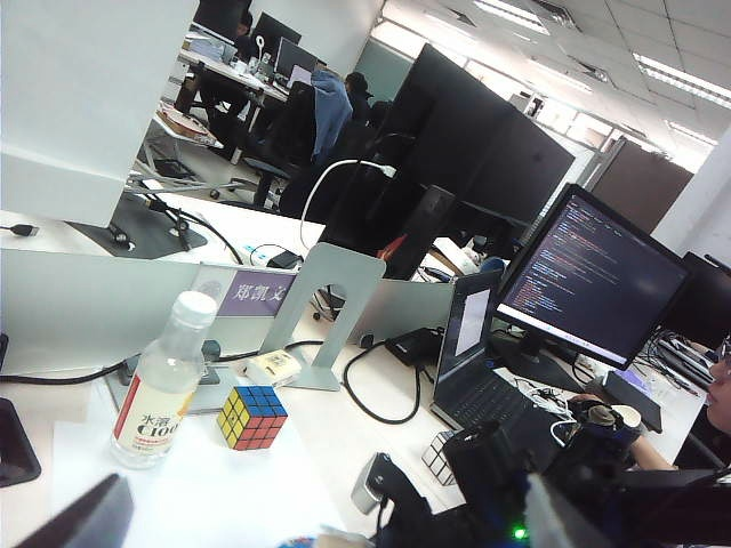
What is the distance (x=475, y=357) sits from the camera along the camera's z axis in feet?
4.081

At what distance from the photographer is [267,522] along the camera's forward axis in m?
0.586

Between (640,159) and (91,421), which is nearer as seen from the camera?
(91,421)

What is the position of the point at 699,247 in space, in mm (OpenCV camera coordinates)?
(2359, -208, 3794)

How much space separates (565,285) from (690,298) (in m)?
1.782

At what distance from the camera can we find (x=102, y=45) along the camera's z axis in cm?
58.9

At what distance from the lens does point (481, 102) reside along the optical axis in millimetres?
1145

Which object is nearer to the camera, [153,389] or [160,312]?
[153,389]

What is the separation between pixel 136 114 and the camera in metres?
0.645

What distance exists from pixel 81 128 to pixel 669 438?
1761mm

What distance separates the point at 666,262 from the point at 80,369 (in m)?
1.472

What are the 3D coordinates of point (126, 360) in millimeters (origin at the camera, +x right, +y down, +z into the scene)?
(-319, 108, 668)

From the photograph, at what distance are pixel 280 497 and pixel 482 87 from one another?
0.906m

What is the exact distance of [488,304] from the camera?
1236 millimetres

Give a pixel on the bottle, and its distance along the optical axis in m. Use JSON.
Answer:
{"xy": [160, 387], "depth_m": 0.525}

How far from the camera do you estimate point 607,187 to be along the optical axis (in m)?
4.336

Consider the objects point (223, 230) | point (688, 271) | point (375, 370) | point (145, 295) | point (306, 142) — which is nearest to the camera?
point (145, 295)

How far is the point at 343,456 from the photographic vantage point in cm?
75.2
